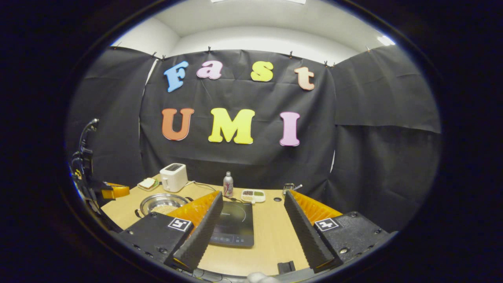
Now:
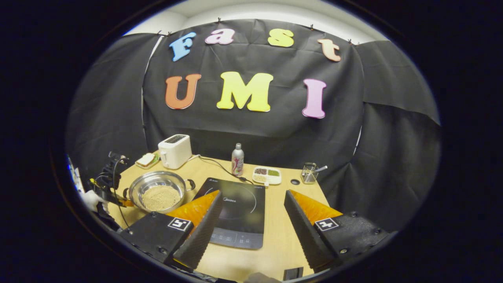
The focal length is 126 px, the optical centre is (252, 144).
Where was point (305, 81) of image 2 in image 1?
[281, 114]
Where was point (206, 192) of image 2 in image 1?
hidden
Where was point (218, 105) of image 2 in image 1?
[210, 139]
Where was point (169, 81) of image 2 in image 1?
[165, 112]
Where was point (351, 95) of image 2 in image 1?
[324, 120]
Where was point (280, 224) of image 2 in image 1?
[267, 230]
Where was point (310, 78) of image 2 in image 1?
[286, 110]
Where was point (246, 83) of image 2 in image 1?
[232, 119]
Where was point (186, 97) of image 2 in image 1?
[181, 129]
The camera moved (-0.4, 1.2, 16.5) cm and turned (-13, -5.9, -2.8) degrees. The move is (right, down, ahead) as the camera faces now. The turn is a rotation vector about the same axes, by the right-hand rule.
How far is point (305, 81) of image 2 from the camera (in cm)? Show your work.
In image 1: (281, 114)
Lens distortion: too large to triangulate
Depth by eye ≈ 69.5 cm
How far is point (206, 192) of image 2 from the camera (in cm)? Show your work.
In image 1: hidden, so can't triangulate
Depth by eye ≈ 44.9 cm
